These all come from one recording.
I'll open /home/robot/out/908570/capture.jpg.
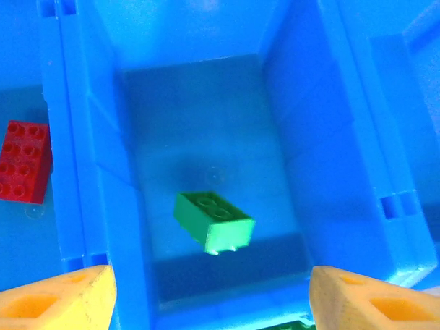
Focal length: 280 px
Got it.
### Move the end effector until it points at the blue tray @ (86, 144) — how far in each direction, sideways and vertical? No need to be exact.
I'd say 6 centimeters left and 2 centimeters up.

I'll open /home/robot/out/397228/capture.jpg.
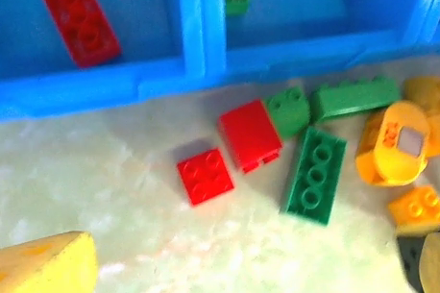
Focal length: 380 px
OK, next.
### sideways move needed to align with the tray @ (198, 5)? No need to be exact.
That's 3 centimeters left.

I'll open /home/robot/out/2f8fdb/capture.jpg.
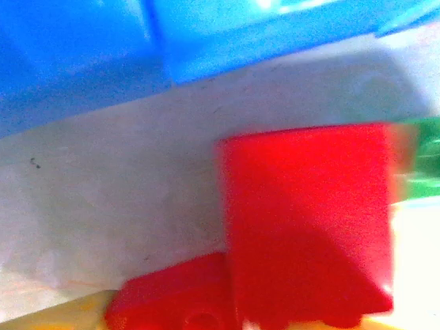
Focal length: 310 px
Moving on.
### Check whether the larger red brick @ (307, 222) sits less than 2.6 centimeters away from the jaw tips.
No

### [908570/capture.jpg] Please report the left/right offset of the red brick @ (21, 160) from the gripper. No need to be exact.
About 15 centimeters left.

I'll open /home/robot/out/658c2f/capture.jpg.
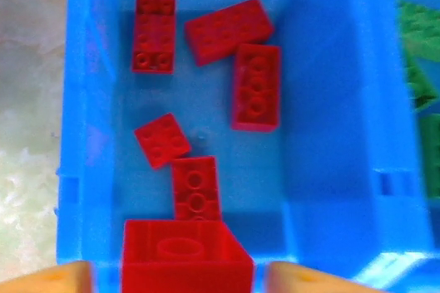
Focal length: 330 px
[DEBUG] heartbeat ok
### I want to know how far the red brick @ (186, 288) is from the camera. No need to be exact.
8 centimeters.

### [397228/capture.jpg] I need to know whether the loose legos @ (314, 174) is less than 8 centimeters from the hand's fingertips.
No

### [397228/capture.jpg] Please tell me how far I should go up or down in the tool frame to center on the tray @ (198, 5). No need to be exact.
Go 2 centimeters up.

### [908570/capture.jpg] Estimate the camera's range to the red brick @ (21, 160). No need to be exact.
Approximately 22 centimeters.

